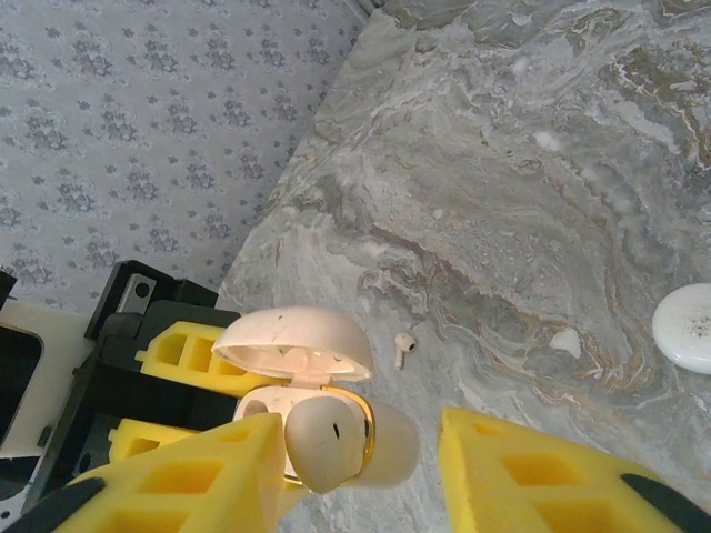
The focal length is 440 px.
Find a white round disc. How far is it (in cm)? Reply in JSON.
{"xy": [682, 315], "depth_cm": 23.5}
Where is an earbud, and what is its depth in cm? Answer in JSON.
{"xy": [324, 435], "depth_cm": 9.4}
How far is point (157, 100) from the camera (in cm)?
61.6
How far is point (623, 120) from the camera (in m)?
0.330
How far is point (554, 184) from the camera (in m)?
0.348
